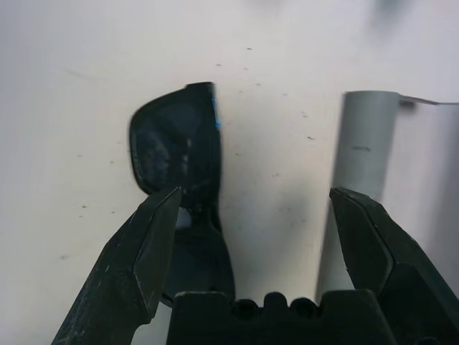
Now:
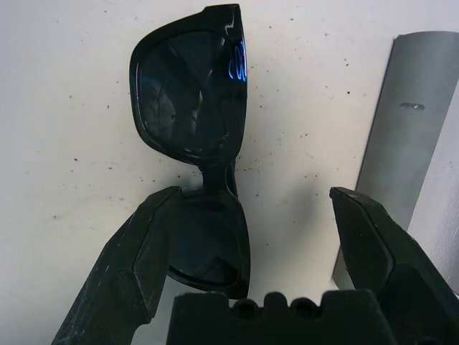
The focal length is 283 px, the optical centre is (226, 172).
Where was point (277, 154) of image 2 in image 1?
[253, 193]
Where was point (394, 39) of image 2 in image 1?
[343, 95]
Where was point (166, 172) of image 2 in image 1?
hidden
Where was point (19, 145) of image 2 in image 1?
[36, 197]
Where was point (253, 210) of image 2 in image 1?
[237, 242]
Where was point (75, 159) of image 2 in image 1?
[82, 207]
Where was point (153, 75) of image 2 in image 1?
[146, 137]
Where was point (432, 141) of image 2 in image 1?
[380, 175]
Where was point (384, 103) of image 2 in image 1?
[341, 145]
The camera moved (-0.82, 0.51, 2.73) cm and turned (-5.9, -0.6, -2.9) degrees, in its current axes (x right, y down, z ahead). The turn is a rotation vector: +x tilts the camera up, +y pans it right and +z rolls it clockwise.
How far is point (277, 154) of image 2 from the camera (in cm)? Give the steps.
In image 1: (253, 193)
Lens distortion: small
Without the rotation = (253, 193) rotated by (5.9, 0.6, 2.9) degrees = (256, 165)
Disparity in x = 256 - 277 = -21 px
Pixels from centre = 256 - 226 = 30 px
Depth = (focal length · move right - pixels from centre · move ahead) / disparity = (283 · (-0.82) - 30 · 2.73) / (-21) = (-232.06 - 81.9) / (-21) = -313.96 / (-21) = 15.0 cm
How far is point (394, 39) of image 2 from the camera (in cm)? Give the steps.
In image 1: (343, 95)
Lens distortion: small
Without the rotation = (343, 95) rotated by (5.9, 0.6, 2.9) degrees = (355, 69)
Disparity in x = 355 - 394 = -39 px
Pixels from centre = 355 - 226 = 129 px
Depth = (focal length · move right - pixels from centre · move ahead) / disparity = (283 · (-0.82) - 129 · 2.73) / (-39) = (-232.06 - 352.17) / (-39) = -584.23 / (-39) = 15.0 cm
